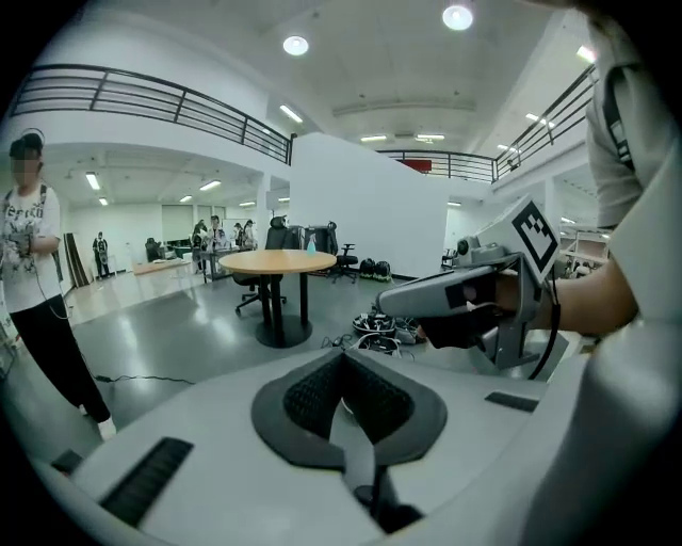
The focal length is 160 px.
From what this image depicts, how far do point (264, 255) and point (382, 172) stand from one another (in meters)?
3.128

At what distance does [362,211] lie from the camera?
348.5 centimetres

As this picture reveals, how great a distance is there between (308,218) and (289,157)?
2.057m

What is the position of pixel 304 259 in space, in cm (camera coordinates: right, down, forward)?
(-29.2, -8.0, 127.6)

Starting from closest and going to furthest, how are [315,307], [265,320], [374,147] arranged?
[265,320], [315,307], [374,147]

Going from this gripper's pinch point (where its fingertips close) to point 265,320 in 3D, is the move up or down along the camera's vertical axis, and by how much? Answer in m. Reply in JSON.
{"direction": "down", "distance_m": 0.491}

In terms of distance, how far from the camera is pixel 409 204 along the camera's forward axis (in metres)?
3.128

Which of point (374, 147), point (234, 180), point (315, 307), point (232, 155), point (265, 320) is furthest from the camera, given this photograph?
point (374, 147)

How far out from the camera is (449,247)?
5.021 metres

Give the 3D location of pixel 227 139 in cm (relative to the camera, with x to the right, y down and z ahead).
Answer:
(-226.3, -261.8, 228.7)

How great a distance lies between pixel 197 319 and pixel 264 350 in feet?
3.400

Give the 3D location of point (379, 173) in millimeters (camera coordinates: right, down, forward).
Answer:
(867, -2122, 3185)

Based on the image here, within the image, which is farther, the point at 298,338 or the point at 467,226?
the point at 467,226

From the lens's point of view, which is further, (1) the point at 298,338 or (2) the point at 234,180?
(2) the point at 234,180

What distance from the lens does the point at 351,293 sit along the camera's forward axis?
8.529ft

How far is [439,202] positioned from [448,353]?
9.764 ft

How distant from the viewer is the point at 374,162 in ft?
10.378

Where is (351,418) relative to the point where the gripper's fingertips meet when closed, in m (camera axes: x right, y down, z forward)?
(0.053, 0.805, 0.618)

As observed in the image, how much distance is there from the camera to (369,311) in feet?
6.646

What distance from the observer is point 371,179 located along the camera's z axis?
327.2 centimetres

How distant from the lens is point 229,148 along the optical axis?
2.394m

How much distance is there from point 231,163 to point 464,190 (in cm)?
606.1

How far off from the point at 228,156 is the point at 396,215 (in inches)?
146.24

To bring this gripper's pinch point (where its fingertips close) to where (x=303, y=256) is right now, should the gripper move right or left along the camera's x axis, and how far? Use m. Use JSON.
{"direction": "left", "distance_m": 0.346}

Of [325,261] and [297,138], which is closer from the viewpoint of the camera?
[325,261]

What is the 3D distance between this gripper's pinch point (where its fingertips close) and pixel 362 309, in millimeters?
2034

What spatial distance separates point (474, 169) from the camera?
3655 millimetres
